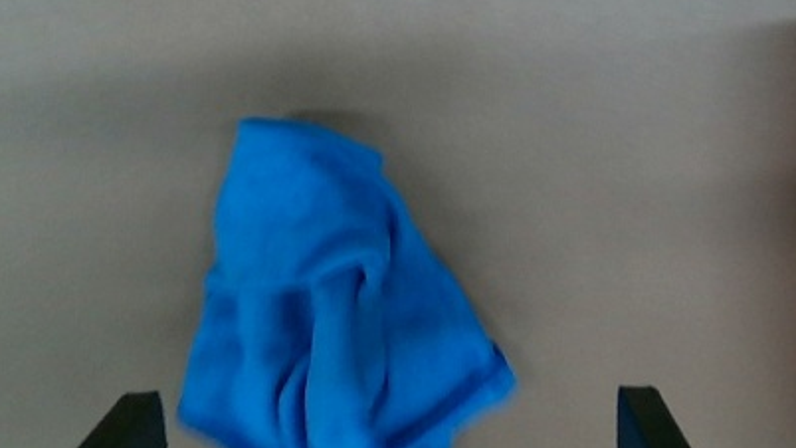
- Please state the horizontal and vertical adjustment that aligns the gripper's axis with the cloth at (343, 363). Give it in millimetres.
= 20 to the left and 26 down
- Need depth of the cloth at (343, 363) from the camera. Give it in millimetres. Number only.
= 245
